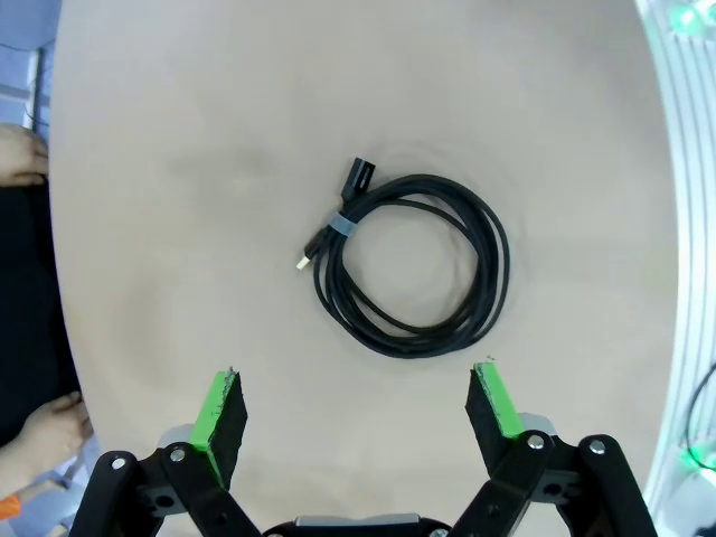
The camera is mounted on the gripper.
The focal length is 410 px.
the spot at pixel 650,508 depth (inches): 17.8
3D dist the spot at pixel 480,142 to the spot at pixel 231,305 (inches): 9.3
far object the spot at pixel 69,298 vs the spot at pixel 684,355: spot at pixel 684,355
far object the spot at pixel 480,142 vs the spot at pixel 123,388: spot at pixel 123,388
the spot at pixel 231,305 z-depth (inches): 12.7
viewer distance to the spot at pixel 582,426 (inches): 11.8
